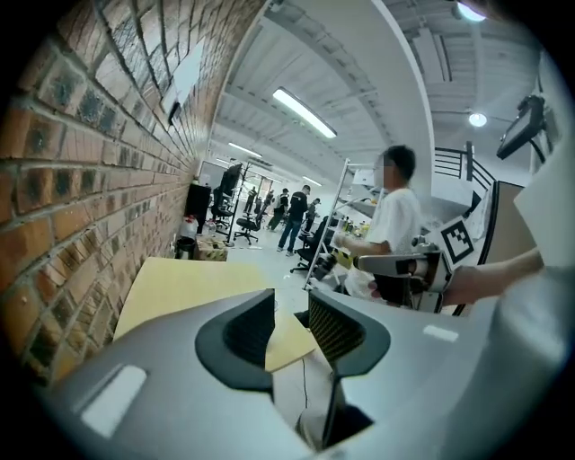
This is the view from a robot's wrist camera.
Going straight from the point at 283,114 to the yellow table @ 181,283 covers 304 cm.
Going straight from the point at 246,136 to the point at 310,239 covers 325 cm.
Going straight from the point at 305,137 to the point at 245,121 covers 161 cm.
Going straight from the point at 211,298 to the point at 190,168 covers 183 cm.
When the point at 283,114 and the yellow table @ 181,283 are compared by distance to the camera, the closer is the yellow table @ 181,283.
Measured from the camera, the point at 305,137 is 265 cm away.
